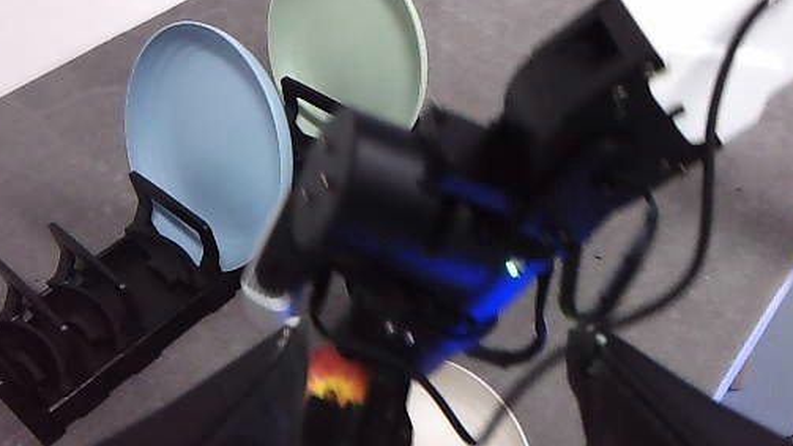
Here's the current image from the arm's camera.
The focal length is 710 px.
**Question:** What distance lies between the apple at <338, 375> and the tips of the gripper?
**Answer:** 22.9 cm.

